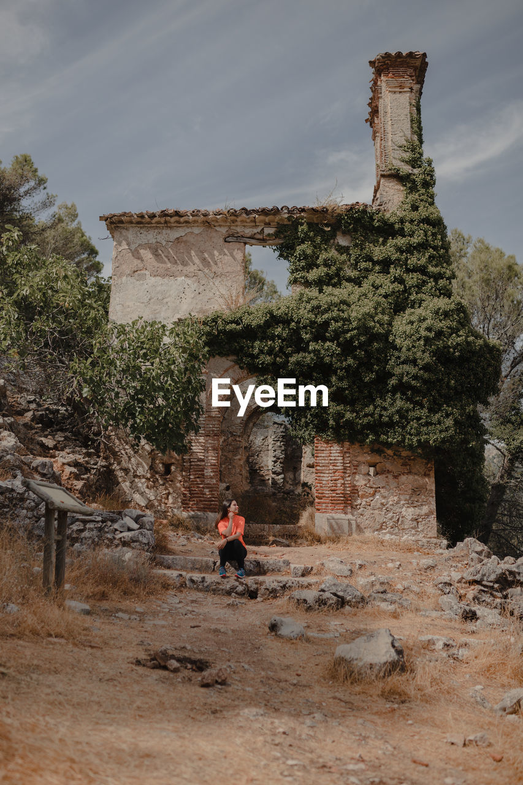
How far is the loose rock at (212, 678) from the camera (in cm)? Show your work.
Endpoints: (200, 679), (228, 675)
Actual size ≈ 22.2 cm
Size in pixels = √((228 − 200)² + (679 − 675)²) = 28 px
Focal length ≈ 590 px
Depth = focal length × actual size / size in pixels = 590 × 22.2 / 28 = 467.8 cm
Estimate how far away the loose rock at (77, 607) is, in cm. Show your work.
Endpoints: (64, 603), (90, 610)
Actual size ≈ 27.1 cm
Size in pixels = √((90 − 64)² + (610 − 603)²) = 27 px
Depth = focal length × actual size / size in pixels = 590 × 27.1 / 27 = 592.2 cm
